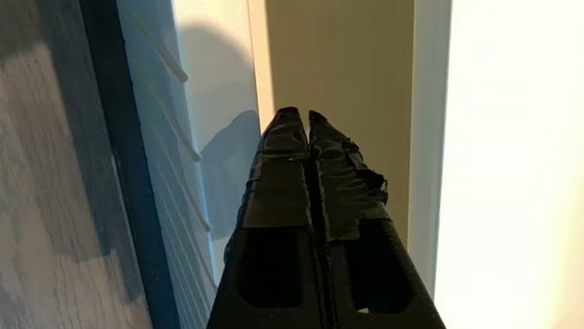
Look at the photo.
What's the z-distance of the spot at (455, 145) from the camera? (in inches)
Roughly 6.9 inches from the viewpoint.
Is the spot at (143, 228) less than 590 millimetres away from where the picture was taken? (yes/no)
Yes.
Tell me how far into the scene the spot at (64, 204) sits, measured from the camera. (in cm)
I'd estimate 56.3 centimetres.
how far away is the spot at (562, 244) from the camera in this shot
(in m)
0.213 metres from the camera.
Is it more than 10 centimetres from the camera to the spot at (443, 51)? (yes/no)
Yes.
